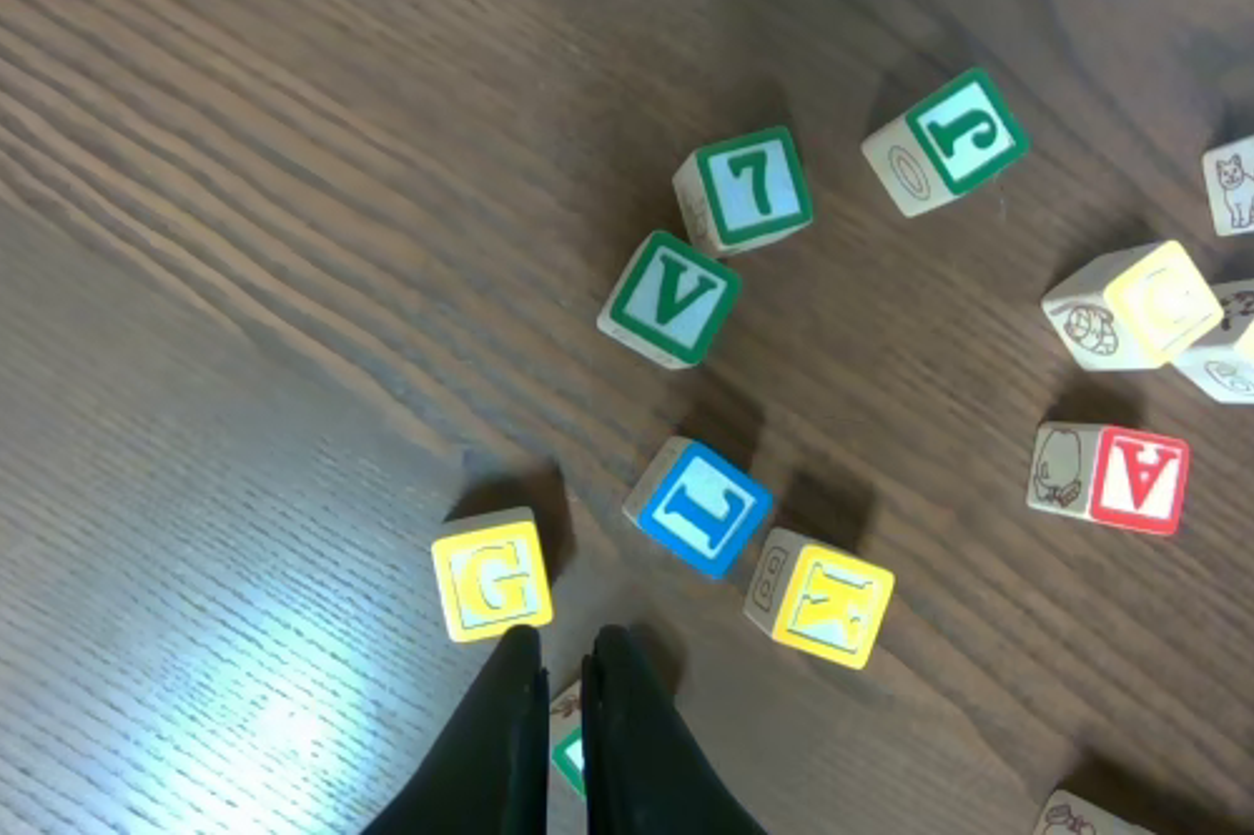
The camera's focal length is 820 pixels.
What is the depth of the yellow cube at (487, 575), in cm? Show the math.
True size ≈ 3.0 cm
Edge pixels: (440, 586), (543, 564)
Size in pixels = √((543 − 440)² + (586 − 564)²) = 105 px
Distance from the camera = focal length × true size ÷ size in pixels = 820 × 3.0 ÷ 105 = 23.4 cm
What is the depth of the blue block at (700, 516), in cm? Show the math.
True size ≈ 3.0 cm
Edge pixels: (674, 554), (734, 470)
Size in pixels = √((734 − 674)² + (554 − 470)²) = 103 px
Distance from the camera = focal length × true size ÷ size in pixels = 820 × 3.0 ÷ 103 = 23.9 cm
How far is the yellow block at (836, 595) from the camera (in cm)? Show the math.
True size ≈ 3.0 cm
Edge pixels: (816, 655), (850, 558)
Size in pixels = √((850 − 816)² + (655 − 558)²) = 103 px
Distance from the camera = focal length × true size ÷ size in pixels = 820 × 3.0 ÷ 103 = 23.9 cm
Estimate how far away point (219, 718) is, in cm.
25.4
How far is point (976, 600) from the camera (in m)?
0.27
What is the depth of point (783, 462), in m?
0.27
